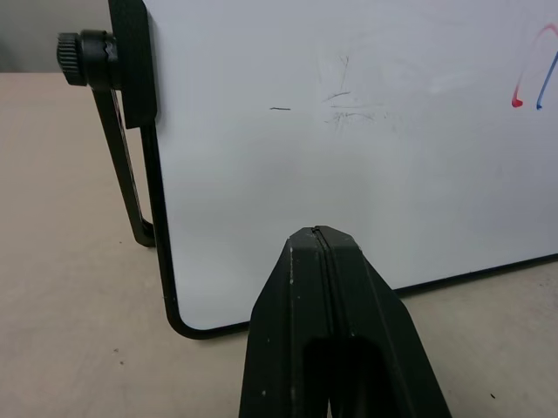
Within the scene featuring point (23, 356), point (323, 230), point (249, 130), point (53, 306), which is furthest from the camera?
point (53, 306)

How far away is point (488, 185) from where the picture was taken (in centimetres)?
15.4

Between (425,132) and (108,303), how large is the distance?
0.528ft

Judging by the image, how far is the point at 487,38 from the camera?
0.13m

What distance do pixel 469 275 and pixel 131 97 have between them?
173 mm

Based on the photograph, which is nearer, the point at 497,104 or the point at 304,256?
the point at 304,256

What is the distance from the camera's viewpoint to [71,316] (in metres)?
0.16

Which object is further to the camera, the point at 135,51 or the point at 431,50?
the point at 431,50

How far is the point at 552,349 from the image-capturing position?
0.15m

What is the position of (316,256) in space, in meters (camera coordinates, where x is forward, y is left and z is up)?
(0.074, -0.008, -0.010)

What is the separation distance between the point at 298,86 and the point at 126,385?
12.4cm

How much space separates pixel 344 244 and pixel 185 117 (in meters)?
0.07

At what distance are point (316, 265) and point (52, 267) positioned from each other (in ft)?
0.57

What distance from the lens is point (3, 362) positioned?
135 mm

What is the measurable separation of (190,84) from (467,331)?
15.5cm

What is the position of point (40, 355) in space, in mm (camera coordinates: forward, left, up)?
(138, 97, -59)

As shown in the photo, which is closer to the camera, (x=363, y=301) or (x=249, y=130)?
(x=363, y=301)

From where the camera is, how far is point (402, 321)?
0.06 meters

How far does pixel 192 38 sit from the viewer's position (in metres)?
0.10

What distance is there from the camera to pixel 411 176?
14.1cm

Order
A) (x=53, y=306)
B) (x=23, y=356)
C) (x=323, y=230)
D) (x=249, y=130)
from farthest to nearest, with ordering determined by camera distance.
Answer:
(x=53, y=306) → (x=23, y=356) → (x=249, y=130) → (x=323, y=230)

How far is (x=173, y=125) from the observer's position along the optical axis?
0.362 feet

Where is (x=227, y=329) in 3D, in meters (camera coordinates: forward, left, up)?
(0.142, 0.021, -0.049)
